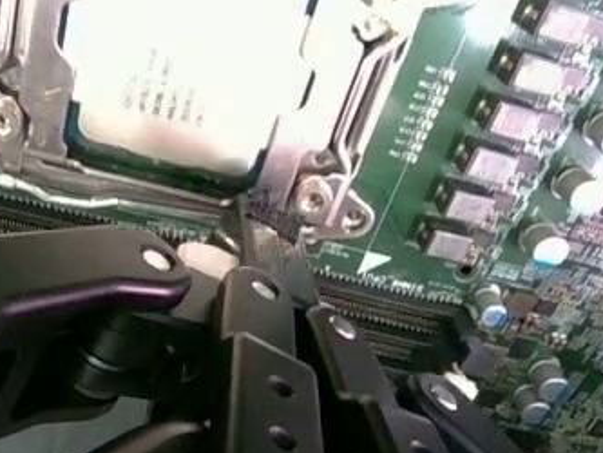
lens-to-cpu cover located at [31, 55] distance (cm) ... 13.9
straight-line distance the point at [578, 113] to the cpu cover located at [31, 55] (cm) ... 11.6
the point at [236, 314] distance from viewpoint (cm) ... 10.7
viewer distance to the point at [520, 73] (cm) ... 15.1
